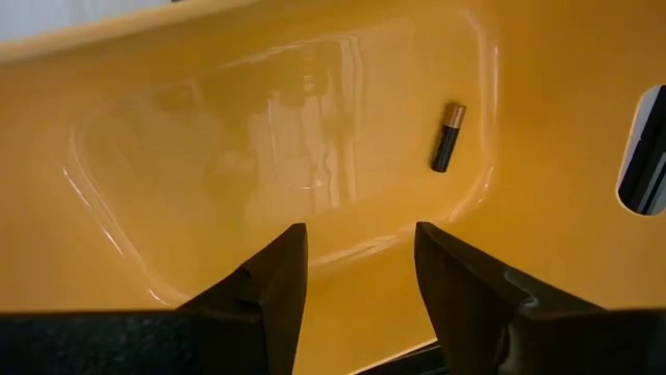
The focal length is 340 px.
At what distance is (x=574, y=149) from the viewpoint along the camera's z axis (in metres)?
0.176

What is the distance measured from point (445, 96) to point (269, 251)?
6.40 inches

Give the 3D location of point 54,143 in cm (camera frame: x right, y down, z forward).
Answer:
(-13.0, -2.1, 15.7)

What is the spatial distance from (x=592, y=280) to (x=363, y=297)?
0.415ft

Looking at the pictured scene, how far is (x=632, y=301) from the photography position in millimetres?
163

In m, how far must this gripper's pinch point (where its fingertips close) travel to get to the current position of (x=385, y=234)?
0.133

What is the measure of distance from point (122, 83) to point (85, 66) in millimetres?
15

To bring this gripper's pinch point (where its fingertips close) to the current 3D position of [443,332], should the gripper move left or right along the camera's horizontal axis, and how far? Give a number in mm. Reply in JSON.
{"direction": "right", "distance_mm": 18}

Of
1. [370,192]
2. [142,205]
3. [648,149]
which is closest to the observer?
[142,205]

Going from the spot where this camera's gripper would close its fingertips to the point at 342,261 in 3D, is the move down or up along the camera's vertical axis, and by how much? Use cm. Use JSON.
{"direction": "down", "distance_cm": 3.3}

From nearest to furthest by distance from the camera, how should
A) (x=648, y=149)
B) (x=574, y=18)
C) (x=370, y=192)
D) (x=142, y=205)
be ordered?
(x=574, y=18) → (x=142, y=205) → (x=370, y=192) → (x=648, y=149)

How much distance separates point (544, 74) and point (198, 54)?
0.176 meters

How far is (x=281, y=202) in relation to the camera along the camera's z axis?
0.205m

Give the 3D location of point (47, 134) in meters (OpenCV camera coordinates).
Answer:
(-0.131, -0.025, 0.154)

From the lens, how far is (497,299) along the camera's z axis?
0.208 ft

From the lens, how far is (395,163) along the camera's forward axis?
0.703 ft

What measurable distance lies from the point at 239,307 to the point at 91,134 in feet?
0.496

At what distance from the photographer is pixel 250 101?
17.4 cm

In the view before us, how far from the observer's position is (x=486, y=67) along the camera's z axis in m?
0.200

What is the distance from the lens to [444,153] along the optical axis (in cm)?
21.1

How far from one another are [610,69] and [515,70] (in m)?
0.051

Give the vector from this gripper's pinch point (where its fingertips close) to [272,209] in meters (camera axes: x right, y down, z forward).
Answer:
(-0.047, -0.006, 0.097)

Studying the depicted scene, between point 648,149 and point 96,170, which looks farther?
point 648,149

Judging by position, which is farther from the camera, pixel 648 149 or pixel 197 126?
pixel 648 149

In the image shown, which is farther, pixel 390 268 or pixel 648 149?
pixel 648 149

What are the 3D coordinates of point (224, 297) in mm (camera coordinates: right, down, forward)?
(-20, 20, 62)

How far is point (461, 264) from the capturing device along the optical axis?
77 mm
